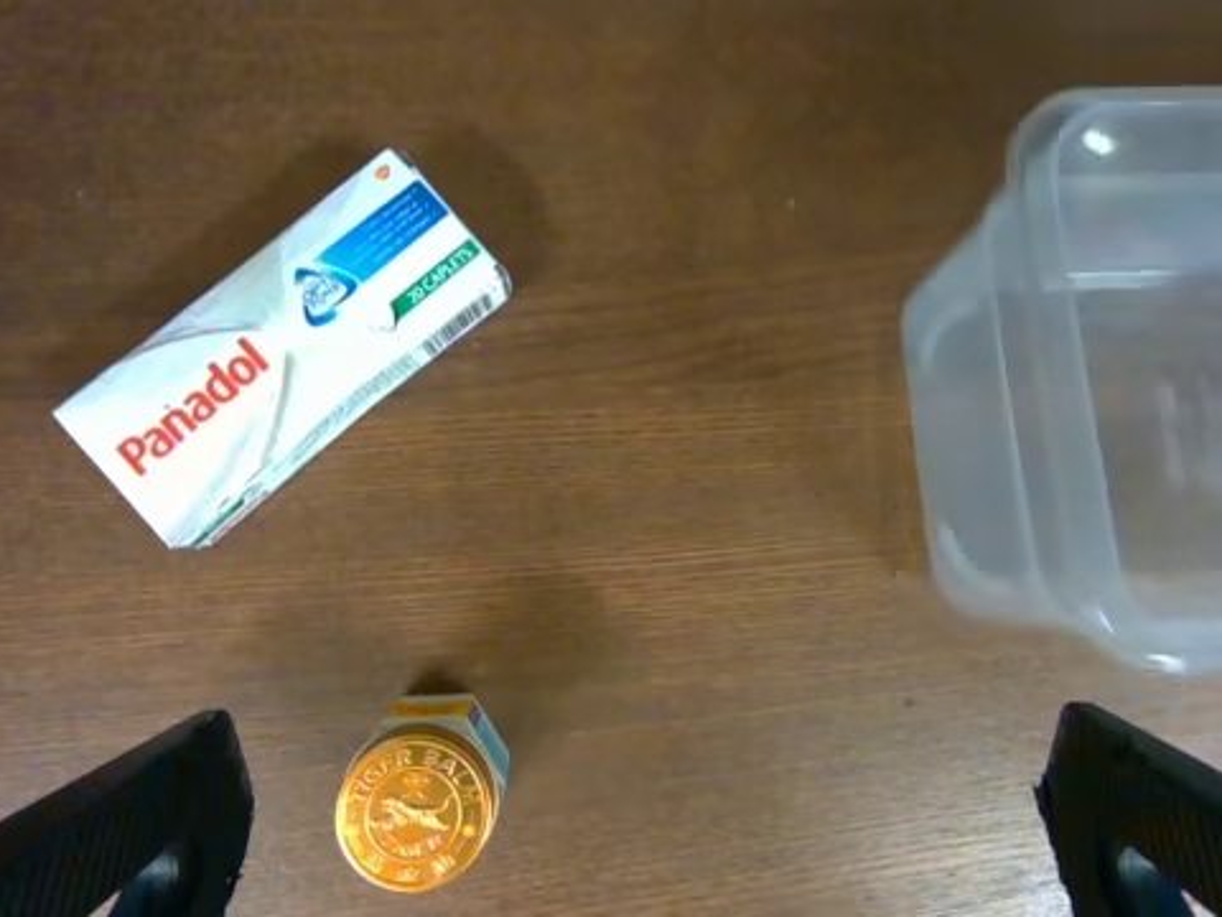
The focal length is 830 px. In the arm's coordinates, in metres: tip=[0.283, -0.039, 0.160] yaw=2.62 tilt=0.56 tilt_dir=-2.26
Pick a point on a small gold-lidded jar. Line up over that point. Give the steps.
Small gold-lidded jar: pixel (423, 788)
Spot straight below the gripper: (595, 617)
Error right in the picture ~ -0.043 m
Error up in the picture ~ -0.037 m
Picture right, in the arm's axes = (cos(yaw), sin(yaw)) = (cos(2.62), sin(2.62)) = (-0.867, 0.498)
Picture up, in the arm's axes = (-sin(yaw), cos(yaw)) = (-0.498, -0.867)
Move = error right * picture right + error up * picture up = -0.043 * (-0.867, 0.498) + (-0.037) * (-0.498, -0.867) = (0.056, 0.011) m
Goal = tip + move = (0.283, -0.039) + (0.056, 0.011) = (0.339, -0.028) m
Length of the move = sqrt(0.056**2 + 0.011**2) = 0.057 m
Lined up before moving (within 0.02 m)? 0.057 >= 0.02, so no
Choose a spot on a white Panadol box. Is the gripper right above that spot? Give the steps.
White Panadol box: pixel (220, 406)
Spot straight below the gripper: (595, 617)
Error right in the picture ~ -0.105 m
Error up in the picture ~ 0.060 m
Picture right, in the arm's axes = (cos(yaw), sin(yaw)) = (cos(2.62), sin(2.62)) = (-0.867, 0.498)
Picture up, in the arm's axes = (-sin(yaw), cos(yaw)) = (-0.498, -0.867)
Move = error right * picture right + error up * picture up = -0.105 * (-0.867, 0.498) + 0.060 * (-0.498, -0.867) = (0.061, -0.104) m
Goal = tip + move = (0.283, -0.039) + (0.061, -0.104) = (0.344, -0.143) m
Length of the move = sqrt(0.061**2 + (-0.104)**2) = 0.121 m
Lined up (within 0.02 m)? 0.121 >= 0.02, so no
